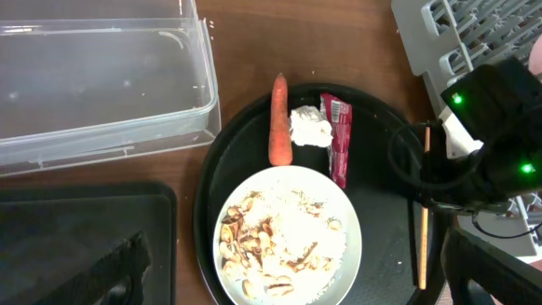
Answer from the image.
- how far sideways is the red wrapper near (x=336, y=140) from the tool tip
A: 5.4 cm to the right B: 5.4 cm to the left
- A: 5.4 cm to the right
- How deep is the red wrapper near (x=336, y=140) relative to the fingertips, in the gripper's pointing direction?
A: 68.5 cm B: 31.9 cm
- B: 31.9 cm
